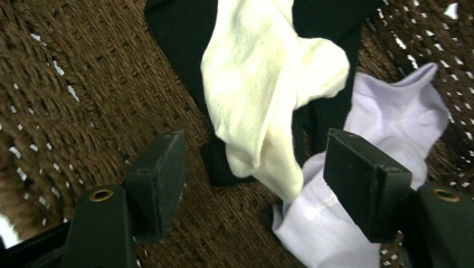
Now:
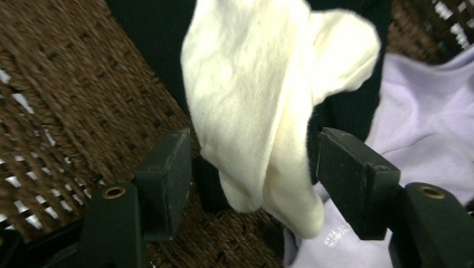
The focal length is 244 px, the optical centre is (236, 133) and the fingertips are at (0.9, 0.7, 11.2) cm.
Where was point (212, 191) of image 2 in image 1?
[219, 169]
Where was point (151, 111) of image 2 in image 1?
[173, 106]
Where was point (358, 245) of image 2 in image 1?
[332, 219]
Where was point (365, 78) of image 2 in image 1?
[339, 89]
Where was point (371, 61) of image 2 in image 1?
[344, 76]
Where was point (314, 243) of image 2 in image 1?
[297, 215]
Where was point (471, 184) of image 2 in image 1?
[419, 175]
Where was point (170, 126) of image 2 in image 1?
[187, 119]
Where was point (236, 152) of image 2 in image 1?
[242, 129]
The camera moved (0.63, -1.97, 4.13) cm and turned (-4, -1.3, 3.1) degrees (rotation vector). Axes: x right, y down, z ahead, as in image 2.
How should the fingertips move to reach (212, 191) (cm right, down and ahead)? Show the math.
Same point in image 1: (219, 169)
Lens distortion: small
Corrected for the turn = (219, 169) rotated by (4, 1.3, -3.1) degrees = (226, 152)
Shift in y = 152 - 191 = -39 px
Pixels from centre = 152 - 133 = 19 px
Depth = (focal length × move down - pixels from centre × move ahead) / shift = (244 × (-1.97) - 19 × 4.13) / (-39) = (-480.68 - 78.47) / (-39) = -559.15 / (-39) = 14.3 cm
Right of the camera = (x - centre x) × depth / focal length = (212 - 236) × 14.3 / 244 = -1.4 cm
Down from the camera = (y - centre y) × depth / focal length = (191 - 133) × 14.3 / 244 = 3.4 cm
Offset = (right, down, depth) - fingertips = (-1.4, 3.4, 14.3) - (0.9, 0.7, 11.2) = (-2.3, 2.7, 3.1) cm
Between the fingers? no
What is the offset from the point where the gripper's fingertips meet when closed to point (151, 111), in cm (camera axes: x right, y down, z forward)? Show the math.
Same point in image 1: (173, 106)
Lens distortion: small
Corrected for the turn = (173, 106) rotated by (4, 1.3, -3.1) degrees = (176, 92)
Shift in x = 176 - 151 = 25 px
Pixels from centre = 176 - 236 = -60 px
Depth = (focal length × move right - pixels from centre × move ahead) / shift = (244 × 0.63 - (-60) × 4.13) / 25 = (153.72 - (-247.8)) / 25 = 401.52 / 25 = 16.1 cm
Right of the camera = (x - centre x) × depth / focal length = (151 - 236) × 16.1 / 244 = -5.6 cm
Down from the camera = (y - centre y) × depth / focal length = (111 - 133) × 16.1 / 244 = -1.5 cm
Offset = (right, down, depth) - fingertips = (-5.6, -1.5, 16.1) - (0.9, 0.7, 11.2) = (-6.5, -2.2, 4.9) cm
Between the fingers? no
